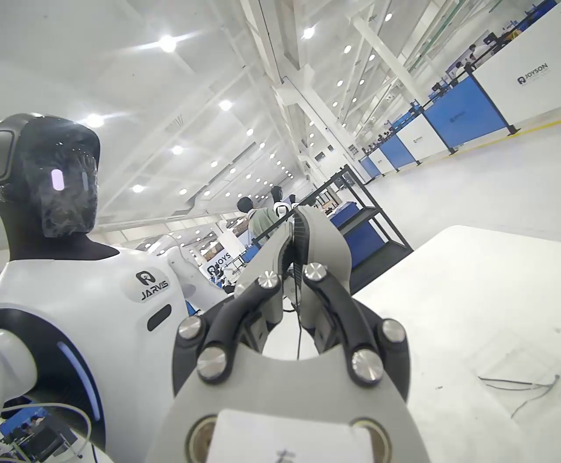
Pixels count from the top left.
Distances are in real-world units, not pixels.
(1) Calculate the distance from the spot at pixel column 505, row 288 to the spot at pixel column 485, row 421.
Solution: Close to 0.28 metres.
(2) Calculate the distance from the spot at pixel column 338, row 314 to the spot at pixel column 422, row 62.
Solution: Close to 7.06 metres.
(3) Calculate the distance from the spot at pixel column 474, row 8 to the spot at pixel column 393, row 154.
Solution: Close to 3.15 metres.
